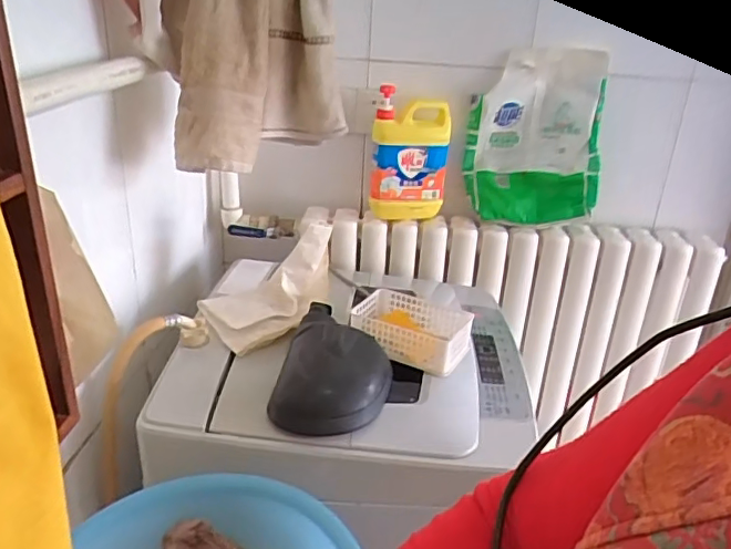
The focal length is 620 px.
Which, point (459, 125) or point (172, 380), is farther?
point (459, 125)

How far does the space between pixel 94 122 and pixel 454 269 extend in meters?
0.707

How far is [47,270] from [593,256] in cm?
100.0

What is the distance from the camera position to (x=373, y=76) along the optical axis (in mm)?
1212

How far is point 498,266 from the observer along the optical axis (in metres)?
1.221

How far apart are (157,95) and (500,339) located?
64.7cm

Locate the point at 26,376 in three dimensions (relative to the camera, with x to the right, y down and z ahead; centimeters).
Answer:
(-19.6, 5.9, 35.6)

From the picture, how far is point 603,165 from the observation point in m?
1.155

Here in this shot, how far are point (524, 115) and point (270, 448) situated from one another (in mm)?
805

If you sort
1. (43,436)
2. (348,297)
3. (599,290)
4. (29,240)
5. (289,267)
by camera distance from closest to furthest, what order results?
(43,436) → (29,240) → (289,267) → (348,297) → (599,290)

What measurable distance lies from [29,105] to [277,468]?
47.9cm

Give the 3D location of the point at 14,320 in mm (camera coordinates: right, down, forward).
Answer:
(-195, 26, 344)

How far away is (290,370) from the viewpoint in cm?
77.5

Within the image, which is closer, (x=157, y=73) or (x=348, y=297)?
(x=157, y=73)

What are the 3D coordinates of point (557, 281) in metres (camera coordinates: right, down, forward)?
(0.384, 0.014, 1.231)

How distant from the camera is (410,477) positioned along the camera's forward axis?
0.740m

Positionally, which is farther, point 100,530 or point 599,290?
point 599,290

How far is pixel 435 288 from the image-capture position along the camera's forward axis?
119.4 centimetres

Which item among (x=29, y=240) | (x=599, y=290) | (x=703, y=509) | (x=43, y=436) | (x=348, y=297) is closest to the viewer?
(x=703, y=509)

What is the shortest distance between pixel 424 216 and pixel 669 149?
488mm

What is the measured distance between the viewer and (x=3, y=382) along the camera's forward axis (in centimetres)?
34.1

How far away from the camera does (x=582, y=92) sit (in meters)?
1.150

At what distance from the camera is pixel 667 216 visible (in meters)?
1.266
